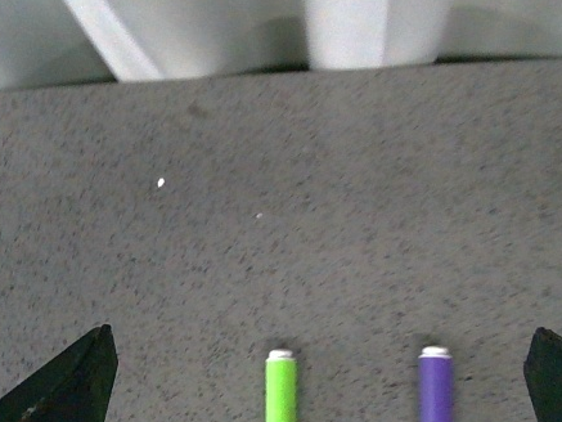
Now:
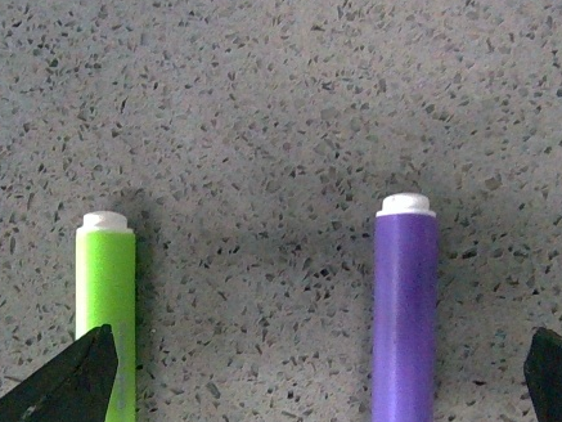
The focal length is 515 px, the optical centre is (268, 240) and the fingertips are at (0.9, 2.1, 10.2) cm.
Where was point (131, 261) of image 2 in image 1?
[294, 376]
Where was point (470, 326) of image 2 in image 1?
[471, 417]
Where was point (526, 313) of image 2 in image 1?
[500, 410]
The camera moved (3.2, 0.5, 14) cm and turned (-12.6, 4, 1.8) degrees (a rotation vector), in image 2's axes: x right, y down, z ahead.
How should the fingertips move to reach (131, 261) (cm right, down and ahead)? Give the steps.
In image 1: (294, 376)
Lens distortion: small
Corrected for the turn = (294, 376) rotated by (12.6, -4, -1.8) degrees = (260, 259)
Parallax in x = 260 - 131 = 129 px
Pixels from centre = 260 - 268 = -8 px
Depth = (focal length * move right - pixels from centre * move ahead) / parallax = (515 * 3.2 - (-8) * 14) / 129 = (1648 - (-112)) / 129 = 1760 / 129 = 13.6 cm
Right of the camera = (x - centre x) * depth / focal length = (131 - 268) * 13.6 / 515 = -3.6 cm
Down from the camera = (y - centre y) * depth / focal length = (261 - 240) * 13.6 / 515 = 0.6 cm
Offset = (right, down, depth) - fingertips = (-3.6, 0.6, 13.6) - (0.9, 2.1, 10.2) = (-4.5, -1.5, 3.4) cm
Between the fingers? no
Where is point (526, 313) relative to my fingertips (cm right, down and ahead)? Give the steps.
In image 1: (500, 410)
Lens distortion: small
Corrected for the turn = (500, 410) rotated by (12.6, -4, -1.8) degrees = (452, 282)
Parallax in x = 452 - 526 = -74 px
Pixels from centre = 452 - 268 = 184 px
Depth = (focal length * move right - pixels from centre * move ahead) / parallax = (515 * 3.2 - 184 * 14) / (-74) = (1648 - 2576) / (-74) = -928 / (-74) = 12.5 cm
Right of the camera = (x - centre x) * depth / focal length = (526 - 268) * 12.5 / 515 = 6.3 cm
Down from the camera = (y - centre y) * depth / focal length = (313 - 240) * 12.5 / 515 = 1.8 cm
Offset = (right, down, depth) - fingertips = (6.3, 1.8, 12.5) - (0.9, 2.1, 10.2) = (5.4, -0.3, 2.3) cm
Between the fingers? no
